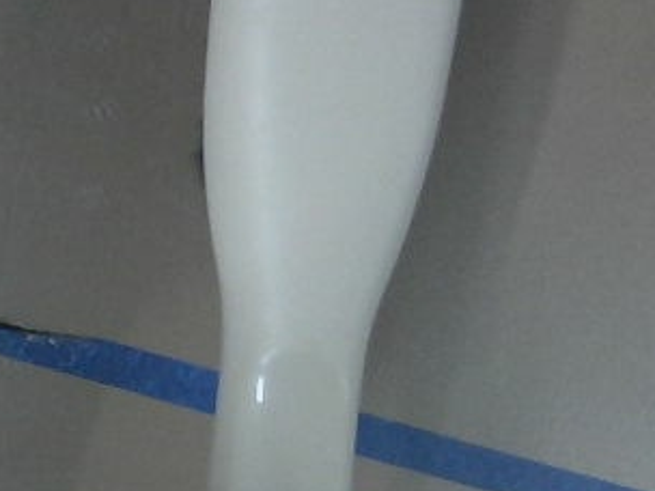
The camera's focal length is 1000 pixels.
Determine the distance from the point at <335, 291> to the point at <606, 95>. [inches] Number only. 3.6
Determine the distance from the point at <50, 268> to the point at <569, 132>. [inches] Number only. 4.4
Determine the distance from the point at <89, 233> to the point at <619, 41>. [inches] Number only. 4.6
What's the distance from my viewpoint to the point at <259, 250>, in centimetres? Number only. 15.5
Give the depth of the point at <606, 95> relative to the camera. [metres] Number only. 0.215
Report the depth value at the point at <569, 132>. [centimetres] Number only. 21.6
